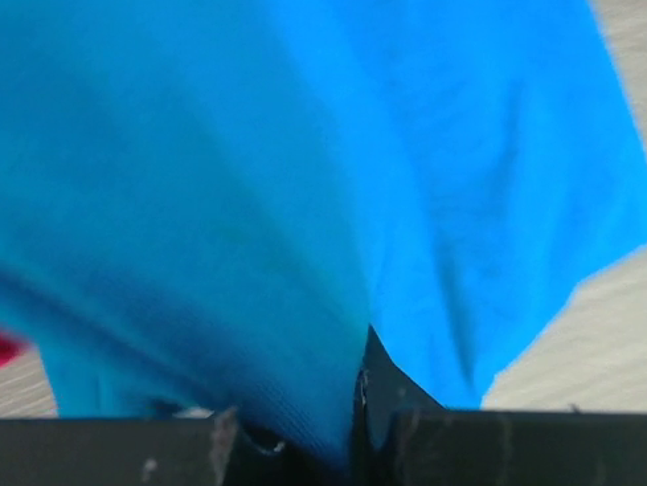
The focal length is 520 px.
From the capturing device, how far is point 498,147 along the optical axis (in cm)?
19.4

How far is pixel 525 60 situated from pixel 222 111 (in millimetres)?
111

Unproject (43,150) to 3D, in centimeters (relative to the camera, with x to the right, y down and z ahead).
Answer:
(-8.5, -2.8, 16.1)

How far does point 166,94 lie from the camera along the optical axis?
168mm

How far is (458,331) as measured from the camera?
0.212 m

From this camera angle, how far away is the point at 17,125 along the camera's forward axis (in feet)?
0.532

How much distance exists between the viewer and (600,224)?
0.216 m

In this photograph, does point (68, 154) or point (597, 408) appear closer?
point (68, 154)

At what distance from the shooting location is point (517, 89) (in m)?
0.190

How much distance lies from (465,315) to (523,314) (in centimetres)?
3.0

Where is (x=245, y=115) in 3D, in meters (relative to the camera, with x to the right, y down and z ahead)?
(-0.025, -0.041, 0.171)

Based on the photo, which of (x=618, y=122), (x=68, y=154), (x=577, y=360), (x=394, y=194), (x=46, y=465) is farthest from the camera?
(x=577, y=360)

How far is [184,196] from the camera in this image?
0.533ft

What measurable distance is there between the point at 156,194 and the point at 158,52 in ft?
0.146

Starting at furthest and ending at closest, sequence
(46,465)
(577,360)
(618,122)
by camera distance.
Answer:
(577,360) → (618,122) → (46,465)

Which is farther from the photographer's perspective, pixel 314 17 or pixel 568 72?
pixel 568 72

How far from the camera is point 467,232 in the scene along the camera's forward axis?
0.201 metres

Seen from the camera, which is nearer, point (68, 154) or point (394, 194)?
point (68, 154)

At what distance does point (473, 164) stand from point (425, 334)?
69 mm

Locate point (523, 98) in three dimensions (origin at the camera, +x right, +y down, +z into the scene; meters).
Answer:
(0.074, -0.054, 0.192)

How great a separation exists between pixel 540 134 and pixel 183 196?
134 millimetres

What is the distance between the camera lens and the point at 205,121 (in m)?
0.169

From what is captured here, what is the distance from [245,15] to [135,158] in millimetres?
56
